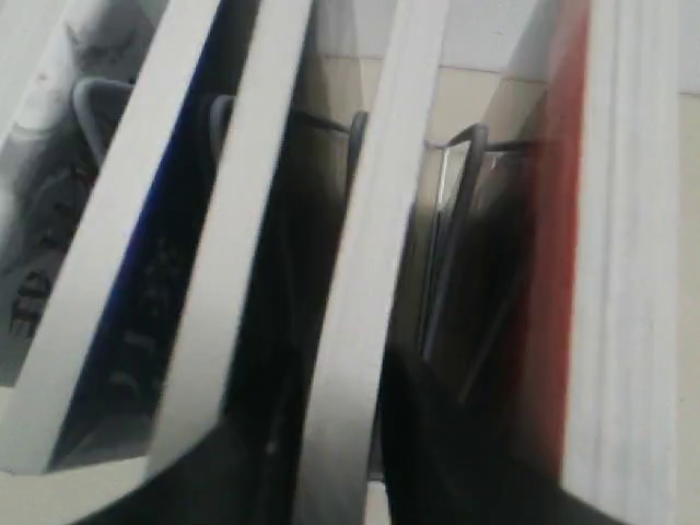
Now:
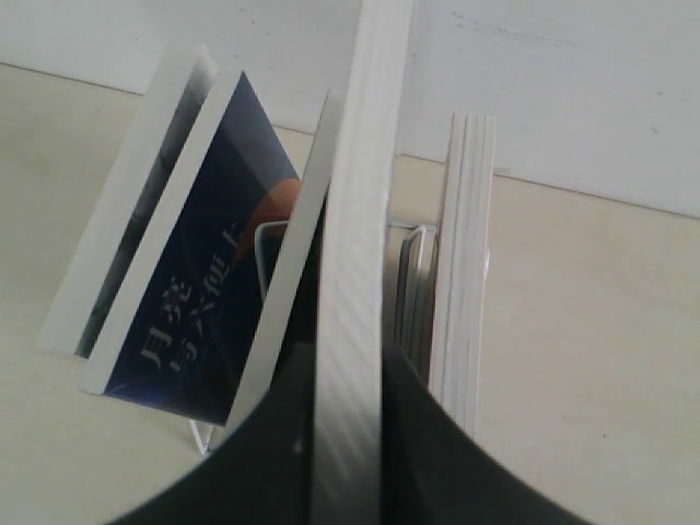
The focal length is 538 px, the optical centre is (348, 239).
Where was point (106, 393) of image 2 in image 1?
moved
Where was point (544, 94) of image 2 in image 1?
out of view
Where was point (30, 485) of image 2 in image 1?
out of view
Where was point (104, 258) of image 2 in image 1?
out of view
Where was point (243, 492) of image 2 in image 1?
on the gripper
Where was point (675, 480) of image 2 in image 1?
out of view
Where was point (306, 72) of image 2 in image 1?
out of view
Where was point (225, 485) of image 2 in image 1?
on the gripper
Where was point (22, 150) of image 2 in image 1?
out of view
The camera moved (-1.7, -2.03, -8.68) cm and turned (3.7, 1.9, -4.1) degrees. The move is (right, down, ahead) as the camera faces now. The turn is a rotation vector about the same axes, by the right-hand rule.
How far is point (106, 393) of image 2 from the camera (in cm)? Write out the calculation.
In image 1: it moved, so can't triangulate
Depth by eye ≈ 18.5 cm
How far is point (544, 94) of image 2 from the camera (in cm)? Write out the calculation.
In image 1: out of view, so can't triangulate
Depth by eye ≈ 34.0 cm
